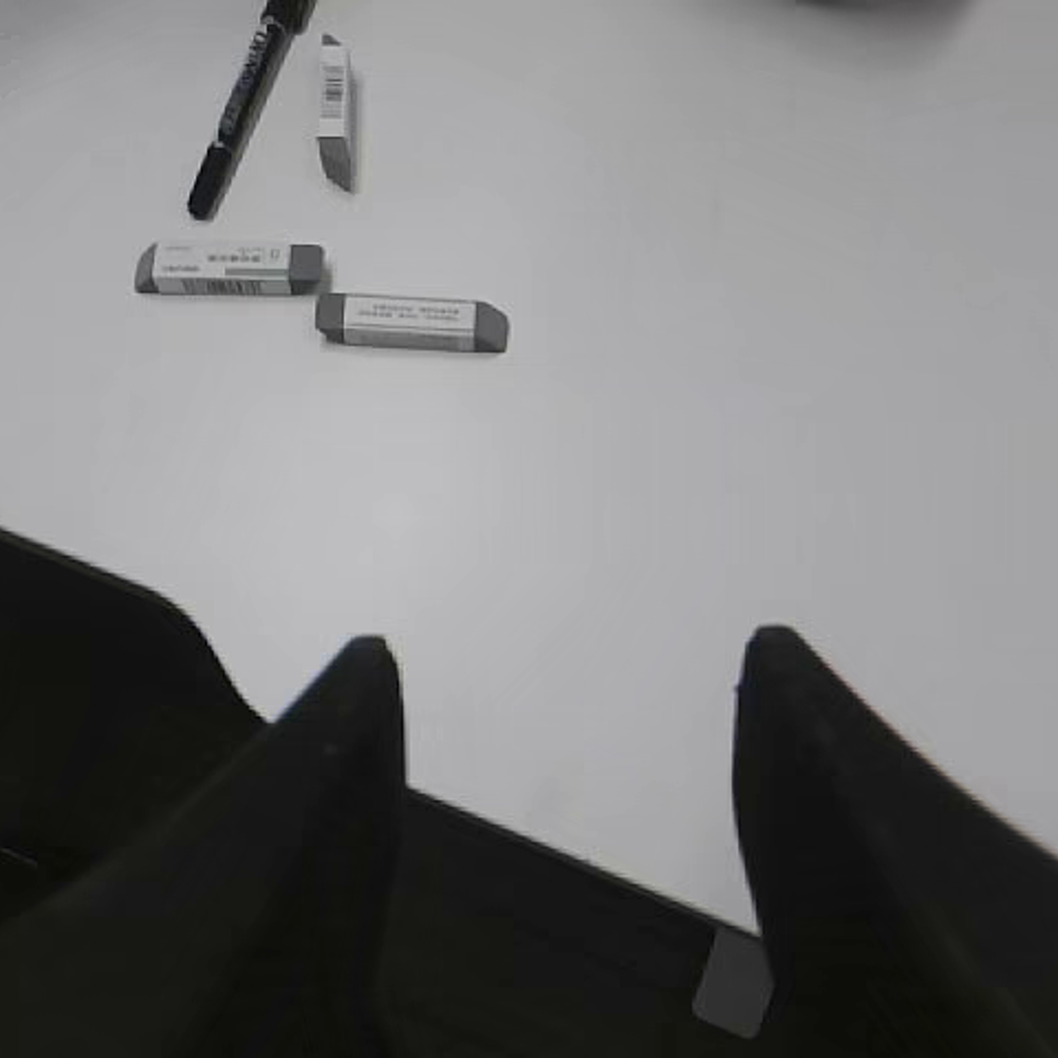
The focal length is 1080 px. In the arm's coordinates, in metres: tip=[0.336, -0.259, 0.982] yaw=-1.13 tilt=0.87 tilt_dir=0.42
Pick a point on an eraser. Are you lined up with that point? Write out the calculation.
Eraser: at (380, 320)
Spot straight below the gripper: (536, 969)
Error right in the image: about -0.057 m
Error up in the image: about 0.179 m
Image right, in the arm's axes = (cos(yaw), sin(yaw)) = (cos(-1.13), sin(-1.13)) = (0.427, -0.904)
Image up, in the arm's axes = (-sin(yaw), cos(yaw)) = (0.904, 0.427)
Move = error right * image right + error up * image up = -0.057 * (0.427, -0.904) + 0.179 * (0.904, 0.427) = (0.137, 0.128) m
Goal = tip + move = (0.336, -0.259) + (0.137, 0.128) = (0.473, -0.131) m
Distance to move = sqrt(0.137^2 + 0.128^2) = 0.187 m
Lined up (within 0.02 m)? 0.187 >= 0.02, so no
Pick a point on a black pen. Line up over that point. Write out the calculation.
Black pen: at (254, 82)
Spot straight below the gripper: (536, 969)
Error right in the image: about -0.110 m
Error up in the image: about 0.285 m
Image right, in the arm's axes = (cos(yaw), sin(yaw)) = (cos(-1.13), sin(-1.13)) = (0.427, -0.904)
Image up, in the arm's axes = (-sin(yaw), cos(yaw)) = (0.904, 0.427)
Move = error right * image right + error up * image up = -0.110 * (0.427, -0.904) + 0.285 * (0.904, 0.427) = (0.211, 0.221) m
Goal = tip + move = (0.336, -0.259) + (0.211, 0.221) = (0.547, -0.038) m
Distance to move = sqrt(0.211^2 + 0.221^2) = 0.306 m
Lined up before moving (within 0.02 m)? 0.306 >= 0.02, so no
